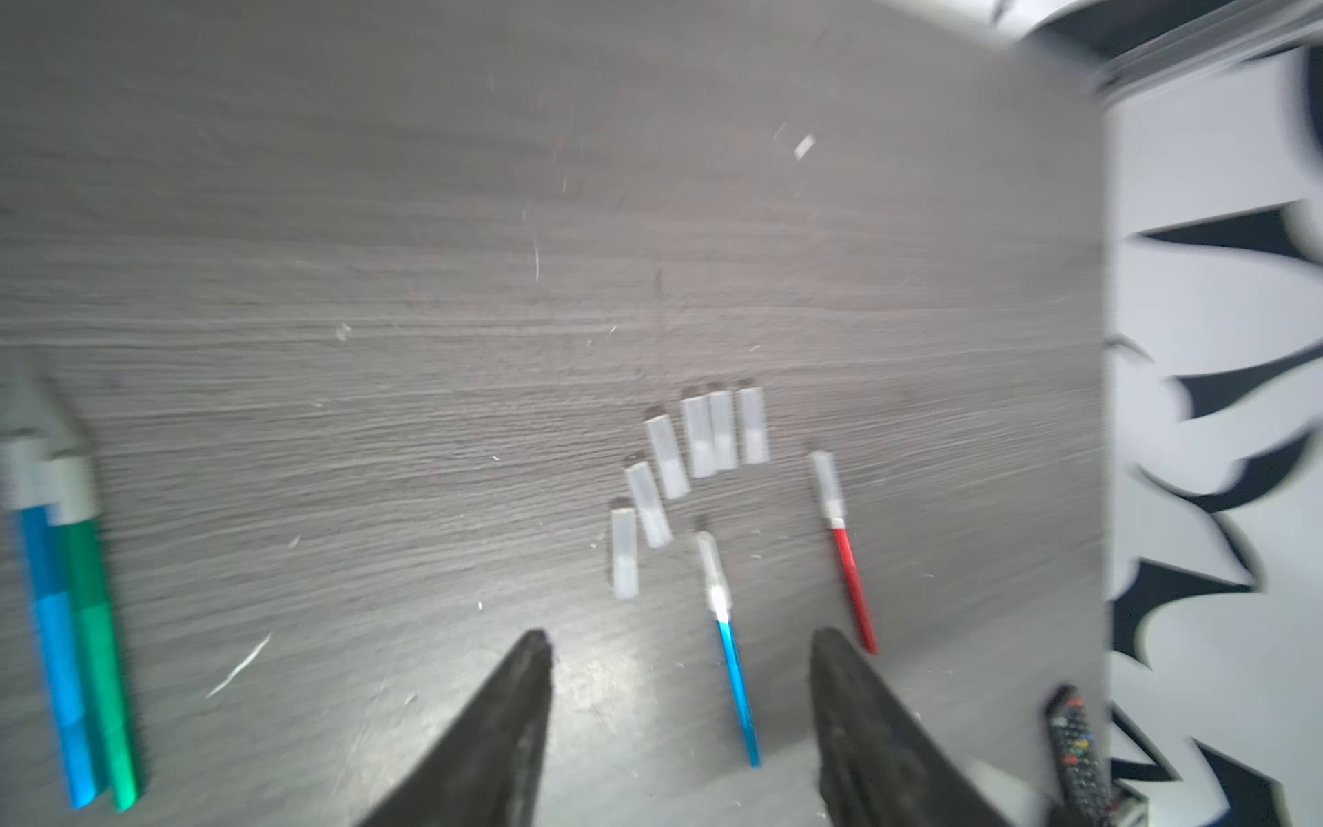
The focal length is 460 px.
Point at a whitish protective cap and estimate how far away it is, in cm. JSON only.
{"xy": [641, 475], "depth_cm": 23.9}
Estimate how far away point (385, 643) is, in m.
0.193
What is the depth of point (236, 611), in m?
0.172
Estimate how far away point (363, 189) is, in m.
0.188
